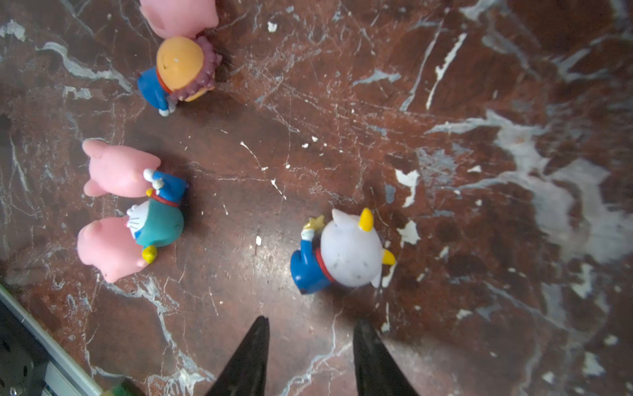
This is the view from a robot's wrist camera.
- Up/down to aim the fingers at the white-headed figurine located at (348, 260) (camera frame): up
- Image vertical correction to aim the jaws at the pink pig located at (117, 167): up
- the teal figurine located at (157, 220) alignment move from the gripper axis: 3.4 in left, 0.8 in up
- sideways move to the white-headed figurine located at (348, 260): 0.7 in right
